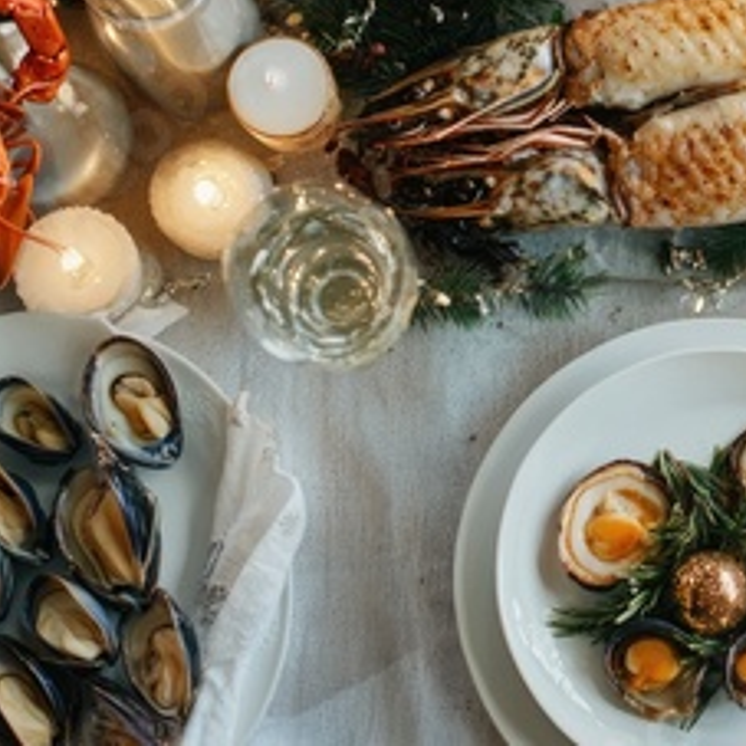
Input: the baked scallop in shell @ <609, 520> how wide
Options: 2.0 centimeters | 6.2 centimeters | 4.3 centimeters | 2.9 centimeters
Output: 6.2 centimeters
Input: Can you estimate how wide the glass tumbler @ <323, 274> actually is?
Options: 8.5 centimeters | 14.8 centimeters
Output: 8.5 centimeters
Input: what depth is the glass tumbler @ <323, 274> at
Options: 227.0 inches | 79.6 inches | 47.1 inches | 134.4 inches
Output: 47.1 inches
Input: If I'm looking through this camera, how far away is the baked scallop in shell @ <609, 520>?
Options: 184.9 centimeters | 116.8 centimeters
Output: 116.8 centimeters
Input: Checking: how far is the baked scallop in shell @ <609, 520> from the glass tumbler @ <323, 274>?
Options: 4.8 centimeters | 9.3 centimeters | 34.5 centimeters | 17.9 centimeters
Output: 17.9 centimeters
